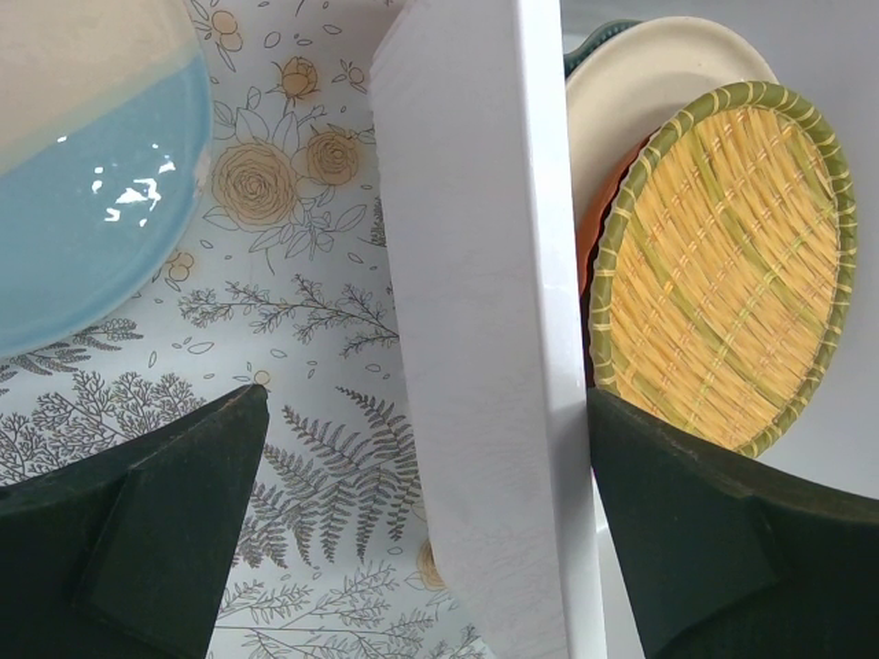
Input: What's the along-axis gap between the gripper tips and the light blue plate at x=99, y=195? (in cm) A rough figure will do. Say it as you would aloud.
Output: Eleven centimetres.
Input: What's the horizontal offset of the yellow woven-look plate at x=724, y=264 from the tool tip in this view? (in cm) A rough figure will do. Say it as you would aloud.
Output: Right fourteen centimetres.
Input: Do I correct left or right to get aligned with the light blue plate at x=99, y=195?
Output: Left.
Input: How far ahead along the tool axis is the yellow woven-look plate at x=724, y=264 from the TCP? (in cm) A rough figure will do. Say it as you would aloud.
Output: Eleven centimetres.
